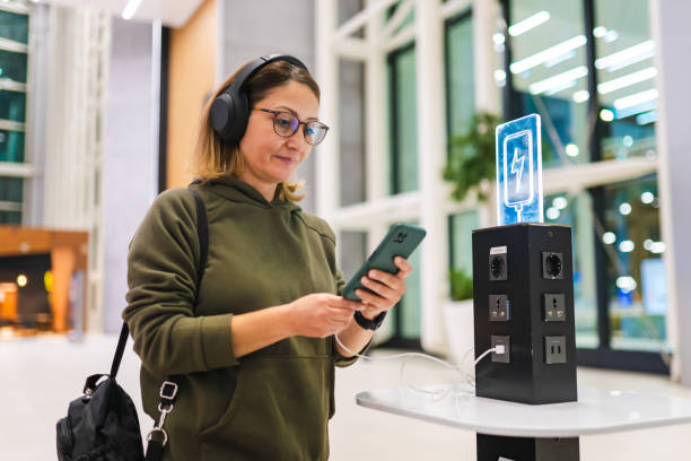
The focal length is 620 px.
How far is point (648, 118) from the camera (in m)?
5.285
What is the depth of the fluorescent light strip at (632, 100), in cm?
537.5
